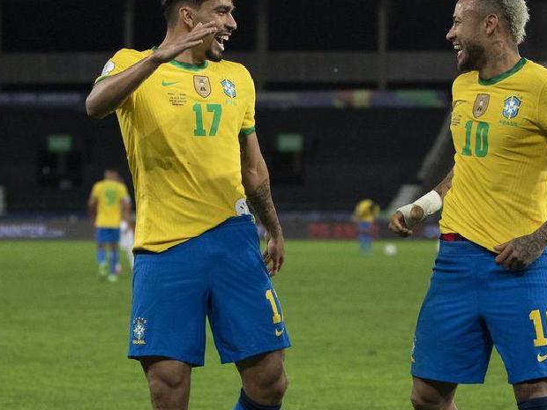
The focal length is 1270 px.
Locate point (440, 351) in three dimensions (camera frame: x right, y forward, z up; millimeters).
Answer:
(718, 5433, -629)

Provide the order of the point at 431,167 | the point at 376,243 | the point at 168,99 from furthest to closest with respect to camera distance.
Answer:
the point at 431,167 > the point at 376,243 > the point at 168,99

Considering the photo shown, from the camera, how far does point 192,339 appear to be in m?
5.32

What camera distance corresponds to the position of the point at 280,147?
188 ft

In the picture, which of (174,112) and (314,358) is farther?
(314,358)

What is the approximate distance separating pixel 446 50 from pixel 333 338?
154ft

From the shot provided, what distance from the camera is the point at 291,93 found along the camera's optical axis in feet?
185

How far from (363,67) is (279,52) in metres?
4.42

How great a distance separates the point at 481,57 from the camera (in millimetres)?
5549

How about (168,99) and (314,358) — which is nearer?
(168,99)

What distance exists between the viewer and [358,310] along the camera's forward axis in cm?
1783

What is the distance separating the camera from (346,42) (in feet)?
201

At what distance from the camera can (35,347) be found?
13496 mm

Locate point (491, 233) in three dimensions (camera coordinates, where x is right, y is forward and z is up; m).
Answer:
(0.94, 5.43, -0.12)

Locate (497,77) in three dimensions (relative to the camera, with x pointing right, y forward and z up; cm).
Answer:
(97, 551, 56)

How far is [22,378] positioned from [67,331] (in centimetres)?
400

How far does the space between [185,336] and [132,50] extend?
4.06ft

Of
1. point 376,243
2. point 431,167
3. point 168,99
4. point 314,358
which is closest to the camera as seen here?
point 168,99

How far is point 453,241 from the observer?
5530 millimetres

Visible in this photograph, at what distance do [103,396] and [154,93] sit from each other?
17.1 feet

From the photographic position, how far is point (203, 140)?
5.41 meters

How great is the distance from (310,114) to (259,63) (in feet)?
11.3

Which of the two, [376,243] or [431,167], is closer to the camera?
[376,243]
